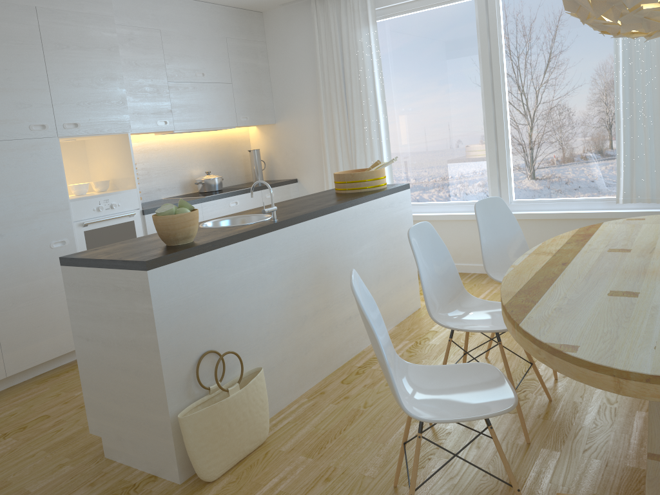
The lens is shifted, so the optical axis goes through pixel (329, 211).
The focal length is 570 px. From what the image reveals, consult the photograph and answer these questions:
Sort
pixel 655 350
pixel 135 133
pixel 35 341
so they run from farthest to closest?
pixel 135 133, pixel 35 341, pixel 655 350

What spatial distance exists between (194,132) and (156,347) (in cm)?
350

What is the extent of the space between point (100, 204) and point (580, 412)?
3.33m

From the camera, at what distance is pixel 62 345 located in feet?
12.6

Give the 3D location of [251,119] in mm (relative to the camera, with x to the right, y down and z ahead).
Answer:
(-797, -928, 5758)

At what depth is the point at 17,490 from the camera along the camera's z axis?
8.03 ft

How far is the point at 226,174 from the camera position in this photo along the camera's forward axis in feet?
19.7

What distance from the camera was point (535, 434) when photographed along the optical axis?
8.03 ft

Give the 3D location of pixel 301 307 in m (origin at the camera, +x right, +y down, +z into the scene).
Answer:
(-0.15, 0.52, 3.08)

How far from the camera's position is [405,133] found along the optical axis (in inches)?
212

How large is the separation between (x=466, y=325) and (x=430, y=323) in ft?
4.70

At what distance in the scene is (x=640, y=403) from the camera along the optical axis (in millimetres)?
2603

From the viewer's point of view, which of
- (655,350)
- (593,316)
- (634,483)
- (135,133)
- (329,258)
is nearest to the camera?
(655,350)

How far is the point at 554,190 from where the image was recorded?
4.73m

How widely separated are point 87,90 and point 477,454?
3416 millimetres

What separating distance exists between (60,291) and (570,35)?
4209 millimetres

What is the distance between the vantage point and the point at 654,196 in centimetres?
415

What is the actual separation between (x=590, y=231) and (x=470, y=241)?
2.19 m

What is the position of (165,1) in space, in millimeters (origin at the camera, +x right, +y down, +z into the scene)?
(-1408, -1794, 4876)

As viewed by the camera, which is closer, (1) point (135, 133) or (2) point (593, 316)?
(2) point (593, 316)

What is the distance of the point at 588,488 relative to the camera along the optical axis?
81.1 inches

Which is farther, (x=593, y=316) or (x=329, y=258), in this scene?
(x=329, y=258)
